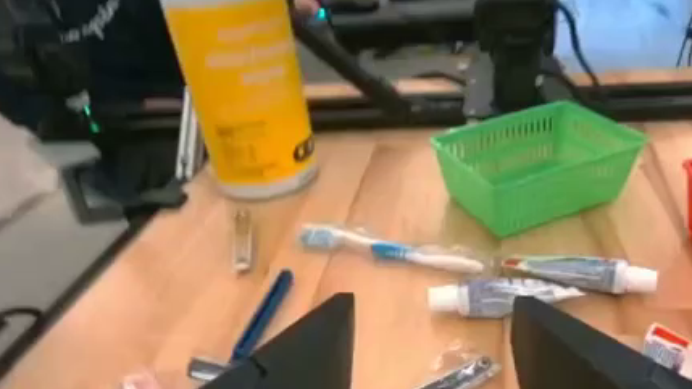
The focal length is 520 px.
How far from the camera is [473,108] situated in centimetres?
60.1

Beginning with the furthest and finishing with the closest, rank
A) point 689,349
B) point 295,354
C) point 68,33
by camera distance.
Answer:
point 68,33 → point 689,349 → point 295,354

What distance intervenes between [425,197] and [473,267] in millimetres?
119

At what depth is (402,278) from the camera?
391 millimetres

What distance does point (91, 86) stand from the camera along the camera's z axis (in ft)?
2.44

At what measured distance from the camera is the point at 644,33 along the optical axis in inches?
112.08

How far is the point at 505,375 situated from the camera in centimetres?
29.7

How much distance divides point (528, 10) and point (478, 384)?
397mm

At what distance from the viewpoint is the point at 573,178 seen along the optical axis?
15.70 inches

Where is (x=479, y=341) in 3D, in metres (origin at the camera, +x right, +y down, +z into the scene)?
(0.086, 0.094, 0.323)

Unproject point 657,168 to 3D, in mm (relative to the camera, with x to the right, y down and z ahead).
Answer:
(296, -25, 473)

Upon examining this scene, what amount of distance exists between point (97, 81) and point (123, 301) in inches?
17.21

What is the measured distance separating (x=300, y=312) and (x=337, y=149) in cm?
27.3

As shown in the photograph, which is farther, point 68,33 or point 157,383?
point 68,33

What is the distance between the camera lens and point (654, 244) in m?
0.38

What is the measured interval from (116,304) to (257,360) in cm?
38.7

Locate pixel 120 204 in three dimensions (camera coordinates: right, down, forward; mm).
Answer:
(-232, 11, 565)

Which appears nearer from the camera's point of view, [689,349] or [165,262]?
[689,349]

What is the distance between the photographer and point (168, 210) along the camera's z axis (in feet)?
1.77

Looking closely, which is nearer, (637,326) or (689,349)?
(689,349)

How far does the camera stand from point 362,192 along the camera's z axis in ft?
1.68

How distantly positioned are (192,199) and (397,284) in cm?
26.5

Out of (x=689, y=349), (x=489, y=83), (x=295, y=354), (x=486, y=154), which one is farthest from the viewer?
(x=489, y=83)
